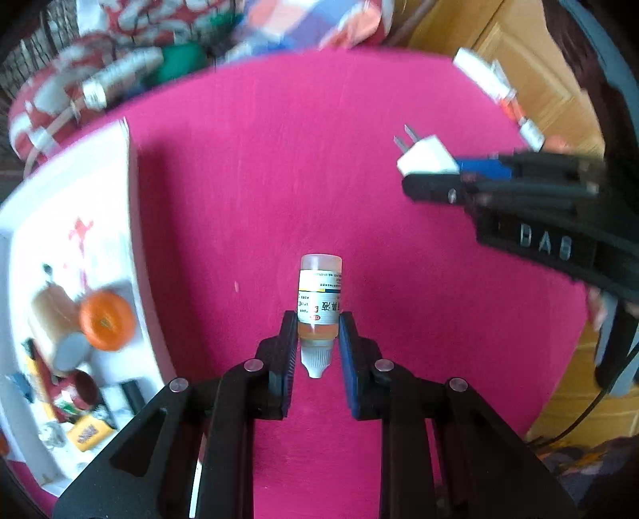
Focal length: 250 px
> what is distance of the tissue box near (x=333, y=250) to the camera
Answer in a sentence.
I can't answer that: there isn't a tissue box in the photo.
> Tell me how far into the scene the surface at (x=272, y=302) sits, measured from the camera. Answer in a sentence.
The depth of the surface at (x=272, y=302) is 17.6 cm.
> Tell me the distance between the surface at (x=179, y=228) and the surface at (x=249, y=126). Answer in a sentence.
The straight-line distance between the surface at (x=179, y=228) and the surface at (x=249, y=126) is 12.1 cm.
> Which sits in front relative to the camera, the small dropper bottle or the surface at (x=340, y=159)? Answer in a sentence.
Of the small dropper bottle and the surface at (x=340, y=159), nearest the camera position is the small dropper bottle.
> Could you tell me how far apart the surface at (x=383, y=103) and the pink bench near (x=279, y=168) really are? Answer in a sentence.
The estimated distance from the pink bench near (x=279, y=168) to the surface at (x=383, y=103) is 16.5 cm.
